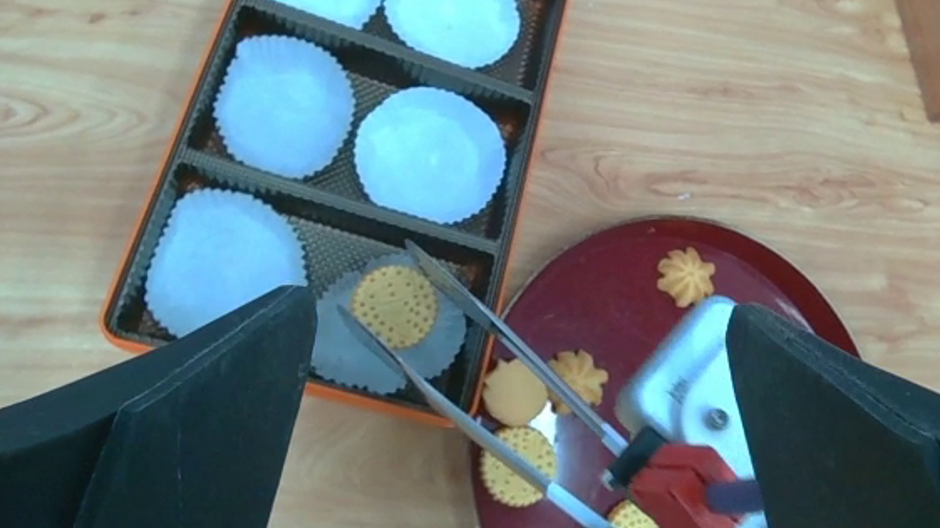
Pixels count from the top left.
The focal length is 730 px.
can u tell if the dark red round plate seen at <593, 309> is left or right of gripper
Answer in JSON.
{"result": "right"}

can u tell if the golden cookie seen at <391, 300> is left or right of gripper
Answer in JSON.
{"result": "left"}

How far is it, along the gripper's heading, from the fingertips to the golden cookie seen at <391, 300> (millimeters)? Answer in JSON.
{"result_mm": 160}

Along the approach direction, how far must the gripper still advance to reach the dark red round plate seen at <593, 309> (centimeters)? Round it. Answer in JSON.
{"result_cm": 19}

